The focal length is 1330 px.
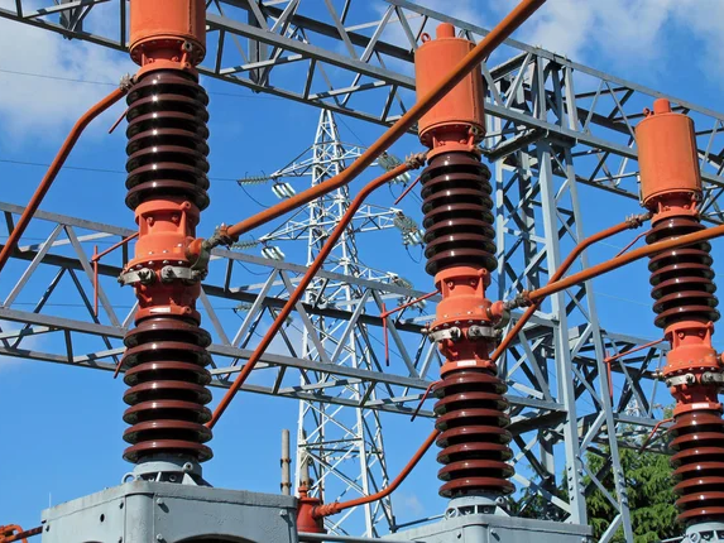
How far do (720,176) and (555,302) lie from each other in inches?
237

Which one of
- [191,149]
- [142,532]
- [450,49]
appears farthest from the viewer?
[450,49]

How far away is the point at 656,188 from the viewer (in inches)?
528

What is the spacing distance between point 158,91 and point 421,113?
2.52 m

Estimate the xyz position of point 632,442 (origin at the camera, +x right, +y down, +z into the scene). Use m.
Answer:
(5.57, 3.53, 27.34)

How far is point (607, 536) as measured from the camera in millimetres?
19490

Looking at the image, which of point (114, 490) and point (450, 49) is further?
point (450, 49)

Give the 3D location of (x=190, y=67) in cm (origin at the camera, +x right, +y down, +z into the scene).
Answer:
(-118, -140, 908)

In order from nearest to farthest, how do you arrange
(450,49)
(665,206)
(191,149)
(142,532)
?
(142,532)
(191,149)
(450,49)
(665,206)

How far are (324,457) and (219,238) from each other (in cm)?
2979

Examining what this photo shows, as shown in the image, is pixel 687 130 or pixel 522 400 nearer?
pixel 687 130

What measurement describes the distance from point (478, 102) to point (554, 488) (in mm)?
11232

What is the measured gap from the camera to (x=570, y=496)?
20067 mm

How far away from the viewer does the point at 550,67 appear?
906 inches

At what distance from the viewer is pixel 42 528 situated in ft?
26.1

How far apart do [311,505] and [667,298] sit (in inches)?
193

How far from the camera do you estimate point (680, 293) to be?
12.9 metres

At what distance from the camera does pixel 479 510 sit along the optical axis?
9.65m

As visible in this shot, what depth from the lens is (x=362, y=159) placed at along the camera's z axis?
744 cm

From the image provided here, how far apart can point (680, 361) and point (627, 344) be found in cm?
1273

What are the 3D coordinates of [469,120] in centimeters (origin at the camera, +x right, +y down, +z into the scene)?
(91, -127, 1118)

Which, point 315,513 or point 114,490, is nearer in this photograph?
point 114,490

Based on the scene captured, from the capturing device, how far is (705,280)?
1306cm
